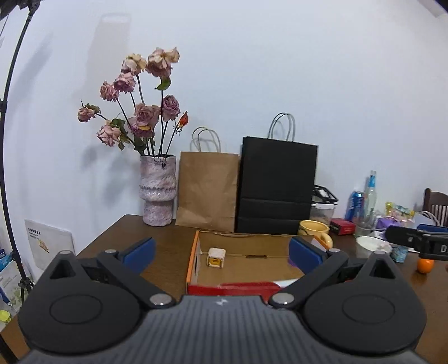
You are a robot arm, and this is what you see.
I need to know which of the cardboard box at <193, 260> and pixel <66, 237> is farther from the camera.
Pixel <66, 237>
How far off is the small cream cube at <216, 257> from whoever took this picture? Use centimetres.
47.4 centimetres
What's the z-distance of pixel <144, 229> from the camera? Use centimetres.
64.9 centimetres
